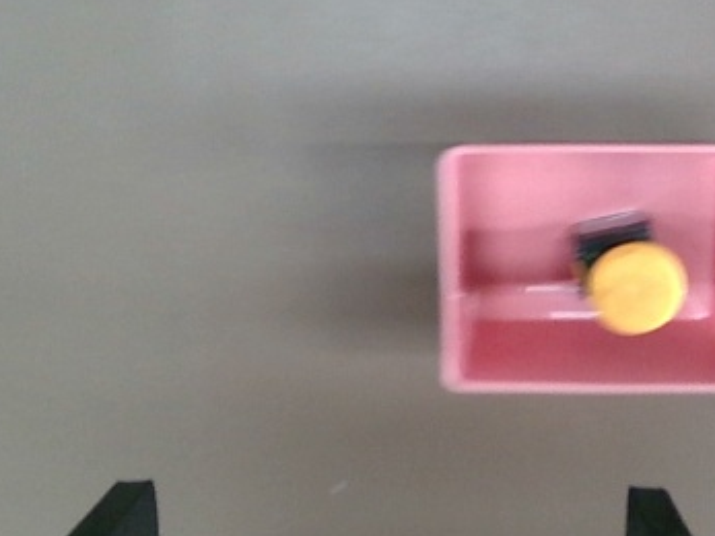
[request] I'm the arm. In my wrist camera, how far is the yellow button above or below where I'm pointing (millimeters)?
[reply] up by 12mm
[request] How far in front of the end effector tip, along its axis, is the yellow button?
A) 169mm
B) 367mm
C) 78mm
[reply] A
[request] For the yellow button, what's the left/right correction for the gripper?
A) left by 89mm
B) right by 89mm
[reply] B
